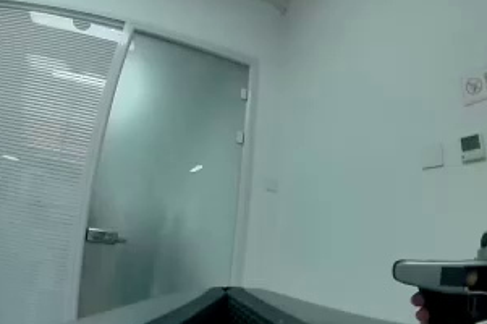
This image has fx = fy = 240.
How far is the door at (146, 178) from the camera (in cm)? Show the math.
Actual span ~ 84.3 cm
Edges: (95, 172), (239, 189)
Apparent span = sqrt((239 - 95)**2 + (189 - 172)**2) = 145 px
Distance = focal length * actual span / apparent span = 240 * 84.3 / 145 = 139.5 cm
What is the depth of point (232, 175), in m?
1.50
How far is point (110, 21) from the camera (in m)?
1.30
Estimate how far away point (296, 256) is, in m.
1.28
